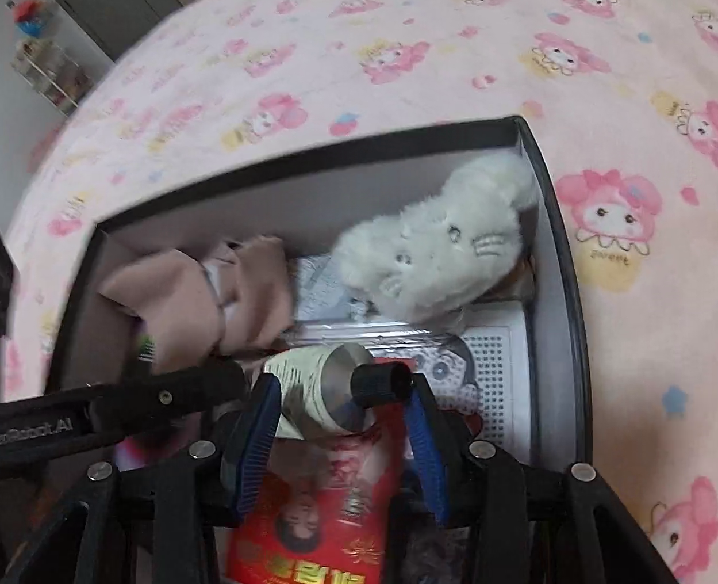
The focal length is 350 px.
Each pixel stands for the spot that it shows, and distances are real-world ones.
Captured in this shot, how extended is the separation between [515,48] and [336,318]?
0.32 m

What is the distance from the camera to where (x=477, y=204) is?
0.13m

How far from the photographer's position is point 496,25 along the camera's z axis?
288 millimetres

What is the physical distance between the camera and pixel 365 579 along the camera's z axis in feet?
0.40

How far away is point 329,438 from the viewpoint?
159mm

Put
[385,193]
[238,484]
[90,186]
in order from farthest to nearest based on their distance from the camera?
[90,186] > [385,193] > [238,484]

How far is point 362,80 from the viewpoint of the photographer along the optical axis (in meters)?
0.32

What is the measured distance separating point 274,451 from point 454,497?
0.12 meters

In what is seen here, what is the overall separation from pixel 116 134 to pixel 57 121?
6.231ft

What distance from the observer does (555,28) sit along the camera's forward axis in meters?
0.26

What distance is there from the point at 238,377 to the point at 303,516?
0.08 metres

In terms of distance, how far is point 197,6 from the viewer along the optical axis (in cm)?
69.9

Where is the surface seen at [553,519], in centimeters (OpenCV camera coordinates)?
(4.8, 5.5, 6.4)

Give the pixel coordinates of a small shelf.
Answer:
[52,75]

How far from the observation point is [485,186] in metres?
0.13

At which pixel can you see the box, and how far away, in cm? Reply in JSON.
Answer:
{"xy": [569, 300], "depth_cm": 9.9}

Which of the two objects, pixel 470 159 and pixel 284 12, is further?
pixel 284 12

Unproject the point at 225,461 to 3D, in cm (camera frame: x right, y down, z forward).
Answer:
(-3.1, 4.0, 7.3)

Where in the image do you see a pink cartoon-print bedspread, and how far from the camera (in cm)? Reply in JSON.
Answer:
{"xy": [460, 41], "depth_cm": 29.5}

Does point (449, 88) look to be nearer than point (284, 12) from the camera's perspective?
Yes
